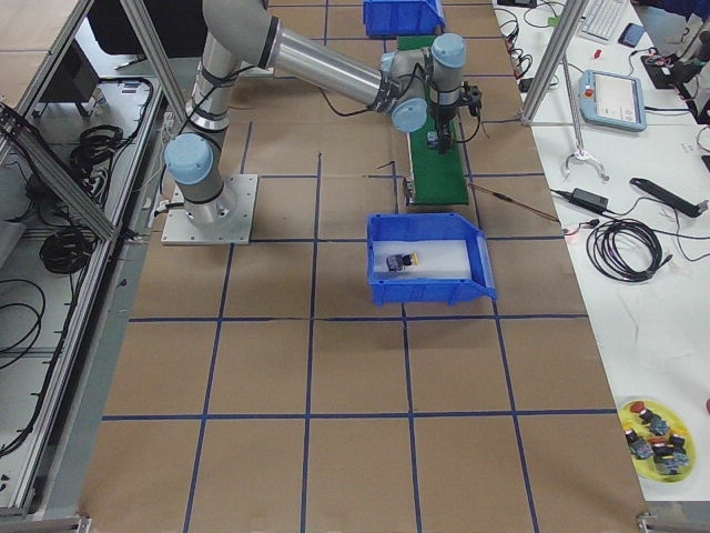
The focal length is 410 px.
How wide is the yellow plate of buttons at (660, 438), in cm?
16.1
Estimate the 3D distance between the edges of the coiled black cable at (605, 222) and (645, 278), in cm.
20.1
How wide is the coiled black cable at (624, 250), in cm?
23.2
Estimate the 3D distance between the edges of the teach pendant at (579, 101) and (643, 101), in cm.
23.7
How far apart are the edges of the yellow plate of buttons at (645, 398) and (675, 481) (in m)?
0.181
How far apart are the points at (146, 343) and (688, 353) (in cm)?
140.7
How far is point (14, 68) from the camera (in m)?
1.526
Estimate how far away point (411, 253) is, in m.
1.084
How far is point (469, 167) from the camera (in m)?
1.310
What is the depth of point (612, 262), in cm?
121.5
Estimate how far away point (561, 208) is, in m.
1.324
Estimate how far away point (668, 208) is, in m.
1.317
